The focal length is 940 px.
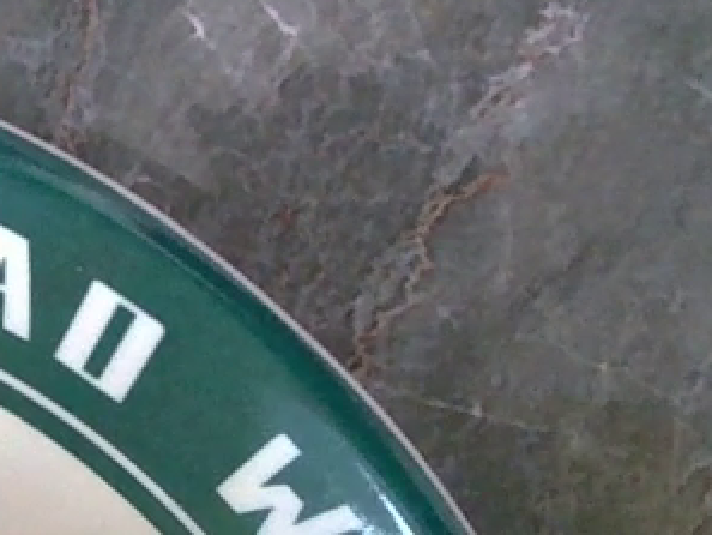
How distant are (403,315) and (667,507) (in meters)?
0.032

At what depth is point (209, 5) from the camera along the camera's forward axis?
8.9 cm

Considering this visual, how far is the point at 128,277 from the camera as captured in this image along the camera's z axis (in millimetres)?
74

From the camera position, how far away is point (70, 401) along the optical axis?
0.267 ft

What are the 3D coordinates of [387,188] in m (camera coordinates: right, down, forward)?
(0.003, -0.007, 0.091)

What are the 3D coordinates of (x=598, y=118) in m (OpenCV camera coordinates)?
(0.022, -0.014, 0.091)

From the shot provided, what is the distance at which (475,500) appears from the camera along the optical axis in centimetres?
9.4

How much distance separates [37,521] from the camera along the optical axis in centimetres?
8.6

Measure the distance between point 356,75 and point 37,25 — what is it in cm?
3.1

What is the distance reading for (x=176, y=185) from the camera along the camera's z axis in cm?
9.0

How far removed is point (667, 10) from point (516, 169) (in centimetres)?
1.9

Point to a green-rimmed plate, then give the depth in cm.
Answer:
(65, 341), 7.9 cm

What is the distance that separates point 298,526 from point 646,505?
0.036 meters

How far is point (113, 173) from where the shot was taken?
3.55 inches

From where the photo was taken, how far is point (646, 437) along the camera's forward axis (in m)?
0.094
